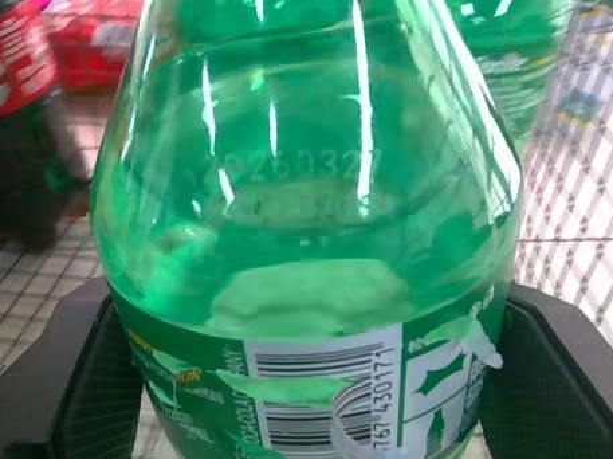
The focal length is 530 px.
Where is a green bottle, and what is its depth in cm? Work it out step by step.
Location: (303, 372)
Edges: (102, 257), (513, 257)
Size in pixels = 513 − 102 = 411 px
Physical size ≈ 5.0 cm
Distance from the camera = focal length × physical size / size in pixels = 530 × 5.0 / 411 = 6.4 cm
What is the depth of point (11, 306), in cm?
23.5
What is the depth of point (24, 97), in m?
0.21
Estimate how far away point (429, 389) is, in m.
0.06
